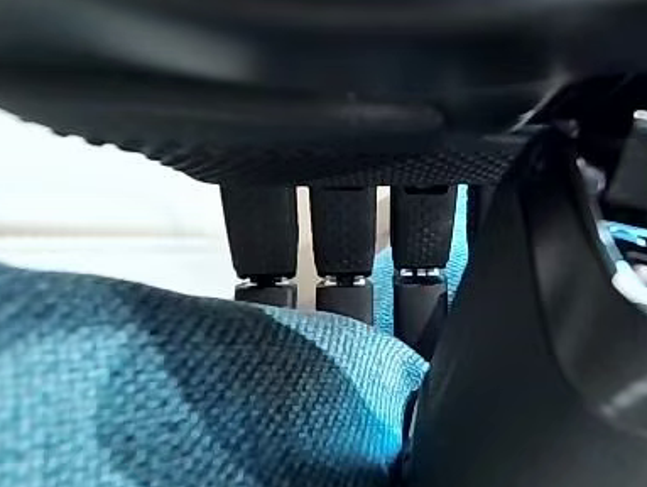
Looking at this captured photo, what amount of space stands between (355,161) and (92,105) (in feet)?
0.113

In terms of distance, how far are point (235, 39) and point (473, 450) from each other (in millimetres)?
62

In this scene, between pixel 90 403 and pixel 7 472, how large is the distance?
0.014 m

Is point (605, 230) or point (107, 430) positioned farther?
point (107, 430)

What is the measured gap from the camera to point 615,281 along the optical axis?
0.052 m

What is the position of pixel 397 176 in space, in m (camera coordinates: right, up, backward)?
(0.012, 0.011, -0.080)

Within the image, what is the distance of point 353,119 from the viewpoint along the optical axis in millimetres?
65

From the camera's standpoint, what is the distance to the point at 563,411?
5.8 cm

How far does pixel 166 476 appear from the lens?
0.085 metres

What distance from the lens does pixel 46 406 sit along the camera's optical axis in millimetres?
88

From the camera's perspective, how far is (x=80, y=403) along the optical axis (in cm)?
8.9

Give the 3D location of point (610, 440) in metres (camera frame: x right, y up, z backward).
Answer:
(0.033, -0.023, -0.056)

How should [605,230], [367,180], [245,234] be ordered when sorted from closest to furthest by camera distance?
1. [605,230]
2. [367,180]
3. [245,234]

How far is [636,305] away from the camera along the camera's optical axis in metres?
0.050

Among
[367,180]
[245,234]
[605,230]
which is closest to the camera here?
[605,230]

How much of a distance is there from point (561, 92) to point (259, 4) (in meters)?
0.037

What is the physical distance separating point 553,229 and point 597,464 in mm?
29

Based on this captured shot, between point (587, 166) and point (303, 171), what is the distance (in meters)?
0.042

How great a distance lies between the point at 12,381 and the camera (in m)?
0.089

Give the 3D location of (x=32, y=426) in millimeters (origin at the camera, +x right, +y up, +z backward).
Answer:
(-44, -28, -86)

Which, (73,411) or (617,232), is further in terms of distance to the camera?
(73,411)

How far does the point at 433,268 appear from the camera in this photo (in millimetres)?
133
